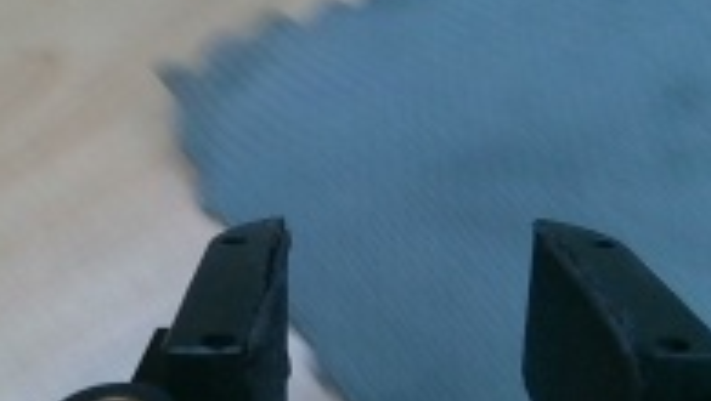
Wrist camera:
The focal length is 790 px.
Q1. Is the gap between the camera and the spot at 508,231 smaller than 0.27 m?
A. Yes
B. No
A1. A.

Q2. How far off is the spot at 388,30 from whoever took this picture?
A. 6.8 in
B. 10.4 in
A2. A.

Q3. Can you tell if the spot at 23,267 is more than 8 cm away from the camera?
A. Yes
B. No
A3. A.

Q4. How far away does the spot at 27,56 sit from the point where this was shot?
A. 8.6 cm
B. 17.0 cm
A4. B.

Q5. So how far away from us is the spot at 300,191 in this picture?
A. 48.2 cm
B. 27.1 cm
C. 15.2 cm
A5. C.

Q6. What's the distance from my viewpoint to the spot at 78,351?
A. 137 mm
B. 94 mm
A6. A.

